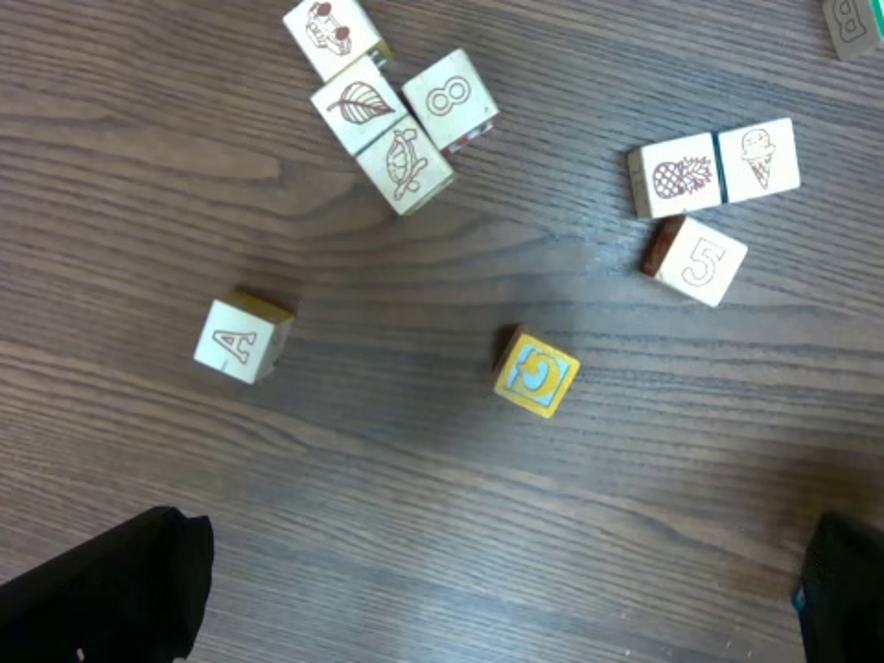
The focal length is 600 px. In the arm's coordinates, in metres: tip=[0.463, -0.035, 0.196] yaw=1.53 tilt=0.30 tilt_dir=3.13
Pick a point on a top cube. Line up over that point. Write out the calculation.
Top cube: pixel (325, 37)
Where the gripper would land: (486, 339)
Error right in the picture ≈ -0.066 m
Error up in the picture ≈ 0.129 m
Picture right, in the arm's axes = (cos(yaw), sin(yaw)) = (cos(1.53), sin(1.53)) = (0.041, 0.999)
Picture up, in the arm's axes = (-sin(yaw), cos(yaw)) = (-0.999, 0.041)
Move = error right × picture right + error up × picture up = -0.066 × (0.041, 0.999) + 0.129 × (-0.999, 0.041) = (-0.132, -0.061) m
New position = tip + move = (0.463, -0.035) + (-0.132, -0.061) = (0.331, -0.096) m
Length of the move = √((-0.132)² + (-0.061)²) = 0.145 m
Already lined up (within 0.02 m)? 0.145 ≥ 0.02, so no
